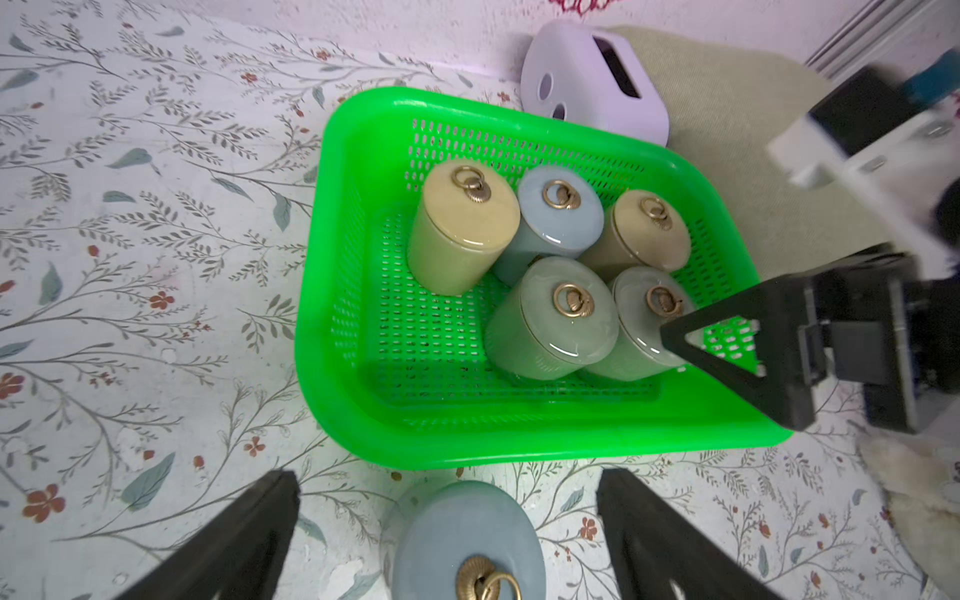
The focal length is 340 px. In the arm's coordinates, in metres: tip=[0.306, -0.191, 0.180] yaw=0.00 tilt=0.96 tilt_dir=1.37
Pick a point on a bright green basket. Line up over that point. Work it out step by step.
Bright green basket: pixel (408, 396)
Where the gripper would land: (391, 479)
Gap right in the picture ≈ 0.009 m
Gap up in the picture ≈ 0.056 m
Picture right, in the arm's axes = (cos(yaw), sin(yaw)) = (cos(0.00), sin(0.00)) = (1.000, 0.000)
Picture up, in the arm's axes = (-sin(yaw), cos(yaw)) = (0.000, 1.000)
Move = gap right × picture right + gap up × picture up = 0.009 × (1.000, 0.000) + 0.056 × (0.000, 1.000) = (0.009, 0.056) m
Goal = tip + move = (0.306, -0.191) + (0.009, 0.056) = (0.315, -0.135) m
Length of the move = √(0.009² + 0.056²) = 0.057 m
Lined up already (within 0.02 m)? 0.057 ≥ 0.02, so no
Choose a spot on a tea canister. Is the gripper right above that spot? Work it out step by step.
Tea canister: pixel (468, 211)
Where the gripper would land: (391, 479)
Gap right in the picture ≈ 0.031 m
Gap up in the picture ≈ 0.163 m
Picture right, in the arm's axes = (cos(yaw), sin(yaw)) = (cos(0.00), sin(0.00)) = (1.000, 0.000)
Picture up, in the arm's axes = (-sin(yaw), cos(yaw)) = (0.000, 1.000)
Move = gap right × picture right + gap up × picture up = 0.031 × (1.000, 0.000) + 0.163 × (0.000, 1.000) = (0.031, 0.163) m
Goal = tip + move = (0.306, -0.191) + (0.031, 0.163) = (0.337, -0.028) m
Length of the move = √(0.031² + 0.163²) = 0.166 m
Lined up (within 0.02 m)? 0.166 ≥ 0.02, so no
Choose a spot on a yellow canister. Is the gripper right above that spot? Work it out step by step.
Yellow canister: pixel (645, 236)
Where the gripper would land: (391, 479)
Gap right in the picture ≈ 0.186 m
Gap up in the picture ≈ 0.171 m
Picture right, in the arm's axes = (cos(yaw), sin(yaw)) = (cos(0.00), sin(0.00)) = (1.000, 0.000)
Picture up, in the arm's axes = (-sin(yaw), cos(yaw)) = (0.000, 1.000)
Move = gap right × picture right + gap up × picture up = 0.186 × (1.000, 0.000) + 0.171 × (0.000, 1.000) = (0.186, 0.171) m
Goal = tip + move = (0.306, -0.191) + (0.186, 0.171) = (0.492, -0.020) m
Length of the move = √(0.186² + 0.171²) = 0.253 m
Lined up (within 0.02 m)? 0.253 ≥ 0.02, so no
